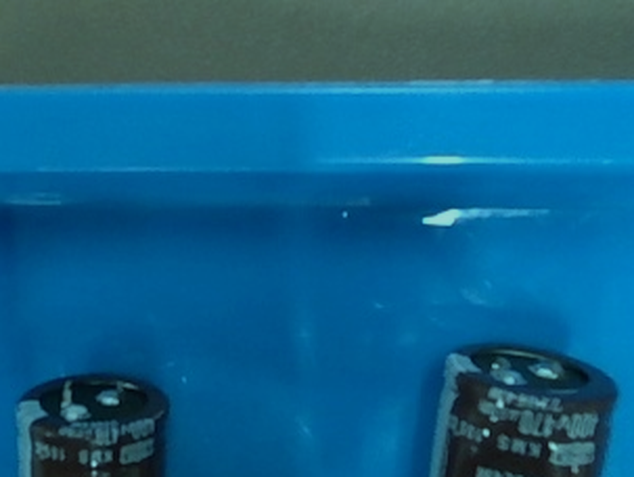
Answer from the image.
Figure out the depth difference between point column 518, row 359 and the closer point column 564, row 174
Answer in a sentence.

How much farther point column 518, row 359 is than point column 564, row 174 from the camera: 2.7 centimeters.

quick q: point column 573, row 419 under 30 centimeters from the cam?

Yes

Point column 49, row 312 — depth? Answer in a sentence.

Point column 49, row 312 lies at roughly 16.7 centimeters from the camera.

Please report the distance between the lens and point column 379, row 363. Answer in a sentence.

The estimated depth of point column 379, row 363 from the camera is 17.2 centimeters.

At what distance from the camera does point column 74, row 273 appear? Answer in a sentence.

In this image, the depth of point column 74, row 273 is roughly 16.5 centimeters.

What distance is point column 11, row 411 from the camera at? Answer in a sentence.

Judging by eye, point column 11, row 411 is 17.1 centimeters from the camera.

